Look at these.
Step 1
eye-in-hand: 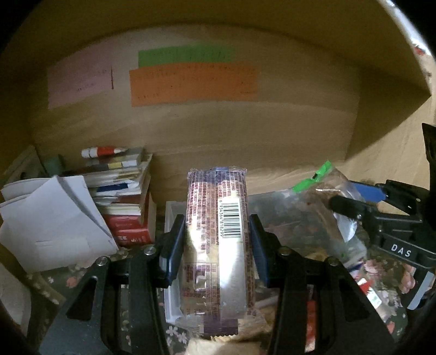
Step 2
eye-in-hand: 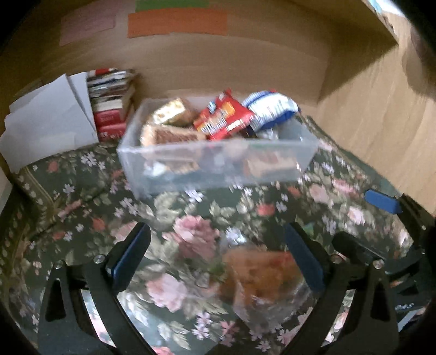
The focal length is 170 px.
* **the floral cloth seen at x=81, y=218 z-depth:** 6.1 in
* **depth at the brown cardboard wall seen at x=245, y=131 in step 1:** 11.3 in
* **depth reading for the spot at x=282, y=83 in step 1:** 9.8 in
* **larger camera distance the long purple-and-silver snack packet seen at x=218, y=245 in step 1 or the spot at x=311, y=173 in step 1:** The spot at x=311, y=173 in step 1
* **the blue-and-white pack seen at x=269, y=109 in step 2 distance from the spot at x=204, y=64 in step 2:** 7.5 in
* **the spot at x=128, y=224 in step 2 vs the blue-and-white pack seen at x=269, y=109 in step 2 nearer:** The spot at x=128, y=224 in step 2
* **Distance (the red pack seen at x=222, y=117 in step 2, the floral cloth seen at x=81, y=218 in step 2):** 9.0 in
